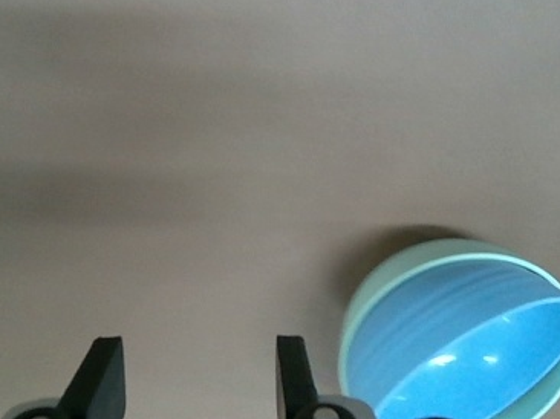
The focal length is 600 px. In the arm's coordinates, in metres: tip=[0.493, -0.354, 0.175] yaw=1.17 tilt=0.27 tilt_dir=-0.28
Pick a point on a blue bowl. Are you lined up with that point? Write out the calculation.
Blue bowl: pixel (462, 332)
Where the gripper would land: (207, 141)
Offset right in the image ≈ 0.117 m
Offset up in the image ≈ -0.062 m
Image right, in the arm's axes = (cos(yaw), sin(yaw)) = (cos(1.17), sin(1.17)) = (0.390, 0.921)
Image up, in the arm's axes = (-sin(yaw), cos(yaw)) = (-0.921, 0.390)
Move = offset right · image right + offset up · image up = 0.117 · (0.390, 0.921) + (-0.062) · (-0.921, 0.390) = (0.103, 0.084) m
New position = tip + move = (0.493, -0.354) + (0.103, 0.084) = (0.596, -0.270) m
Length of the move = √(0.103² + 0.084²) = 0.133 m
Lined up (within 0.02 m)? 0.133 ≥ 0.02, so no
